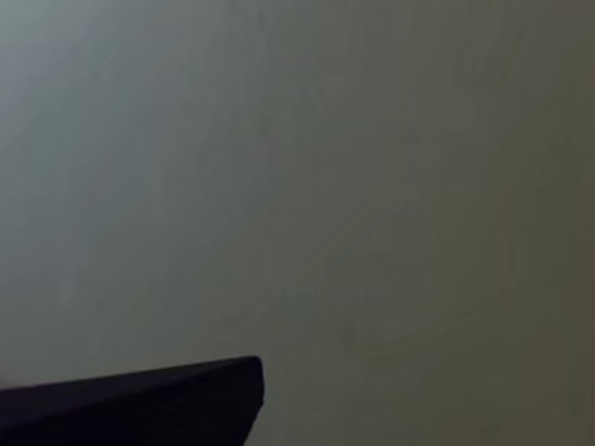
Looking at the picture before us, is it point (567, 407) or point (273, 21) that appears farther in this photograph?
point (273, 21)

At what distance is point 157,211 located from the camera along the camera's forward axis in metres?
0.676

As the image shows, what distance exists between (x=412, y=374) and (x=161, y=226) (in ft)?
1.155

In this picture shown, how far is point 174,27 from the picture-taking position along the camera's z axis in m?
0.701

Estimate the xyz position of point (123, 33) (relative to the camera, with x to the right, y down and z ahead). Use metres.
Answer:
(-0.263, -0.268, 0.727)

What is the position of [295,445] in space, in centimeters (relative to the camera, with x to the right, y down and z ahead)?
(-1.1, 25.4, 59.0)

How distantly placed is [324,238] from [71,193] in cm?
37.7

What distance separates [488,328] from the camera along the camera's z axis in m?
0.543

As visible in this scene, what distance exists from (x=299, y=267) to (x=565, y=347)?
0.307 m

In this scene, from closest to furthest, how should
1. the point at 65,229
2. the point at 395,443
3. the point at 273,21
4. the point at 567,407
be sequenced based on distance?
the point at 567,407
the point at 395,443
the point at 273,21
the point at 65,229

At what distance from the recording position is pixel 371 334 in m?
0.579

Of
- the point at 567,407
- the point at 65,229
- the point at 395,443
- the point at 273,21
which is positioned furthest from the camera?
the point at 65,229

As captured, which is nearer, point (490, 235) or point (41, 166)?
point (490, 235)

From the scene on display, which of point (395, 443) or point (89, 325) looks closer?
point (395, 443)

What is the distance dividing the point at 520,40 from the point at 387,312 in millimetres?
349

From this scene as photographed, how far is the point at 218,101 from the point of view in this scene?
0.666 metres

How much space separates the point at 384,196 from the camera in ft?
1.939

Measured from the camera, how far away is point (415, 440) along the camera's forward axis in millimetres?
551

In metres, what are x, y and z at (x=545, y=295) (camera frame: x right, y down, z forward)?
(0.260, 0.078, 0.528)

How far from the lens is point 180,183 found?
0.670m

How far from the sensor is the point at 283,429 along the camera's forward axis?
23.51 inches

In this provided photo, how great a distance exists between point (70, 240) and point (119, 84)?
0.728 feet

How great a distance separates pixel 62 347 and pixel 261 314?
1.036ft
